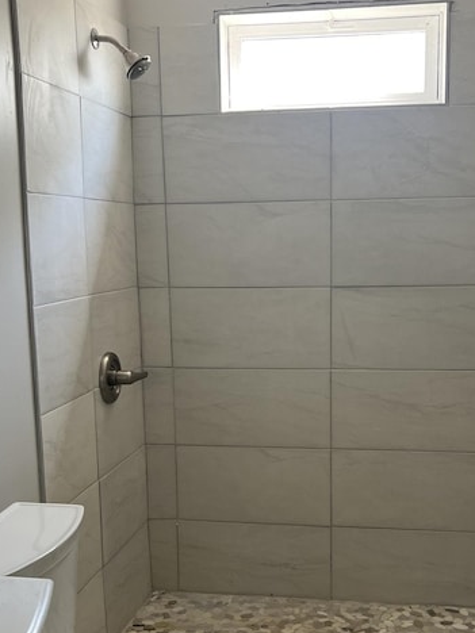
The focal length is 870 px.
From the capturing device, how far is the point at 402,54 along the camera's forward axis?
2.96 m

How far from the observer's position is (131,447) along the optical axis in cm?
301

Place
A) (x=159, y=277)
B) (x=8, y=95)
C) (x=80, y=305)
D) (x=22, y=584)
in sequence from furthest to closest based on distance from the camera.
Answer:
(x=159, y=277), (x=80, y=305), (x=8, y=95), (x=22, y=584)

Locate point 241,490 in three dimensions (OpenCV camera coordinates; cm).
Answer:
(1, 63, 312)

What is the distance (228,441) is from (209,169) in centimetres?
95

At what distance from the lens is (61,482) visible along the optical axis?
2.40 metres

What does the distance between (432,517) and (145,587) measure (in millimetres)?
1075

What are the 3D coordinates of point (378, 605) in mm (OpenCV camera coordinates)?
(505, 1037, 3041)

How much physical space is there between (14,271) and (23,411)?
0.35 metres

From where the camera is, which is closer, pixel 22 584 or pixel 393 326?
pixel 22 584

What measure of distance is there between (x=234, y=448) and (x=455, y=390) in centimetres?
80

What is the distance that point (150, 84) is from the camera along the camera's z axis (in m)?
3.03

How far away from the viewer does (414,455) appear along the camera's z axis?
2990mm

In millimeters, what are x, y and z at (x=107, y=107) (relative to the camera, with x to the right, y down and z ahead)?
(-406, -652, 2828)

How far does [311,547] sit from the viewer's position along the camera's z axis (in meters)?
3.09

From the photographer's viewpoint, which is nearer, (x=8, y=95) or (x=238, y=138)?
(x=8, y=95)

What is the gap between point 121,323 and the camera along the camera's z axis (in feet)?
9.58

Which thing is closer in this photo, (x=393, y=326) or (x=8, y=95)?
(x=8, y=95)

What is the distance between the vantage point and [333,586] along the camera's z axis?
3.09 meters

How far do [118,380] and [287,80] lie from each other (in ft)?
3.85

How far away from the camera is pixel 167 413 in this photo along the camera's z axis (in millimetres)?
3142

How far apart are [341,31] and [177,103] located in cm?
59

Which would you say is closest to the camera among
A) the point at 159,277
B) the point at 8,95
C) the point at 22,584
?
the point at 22,584
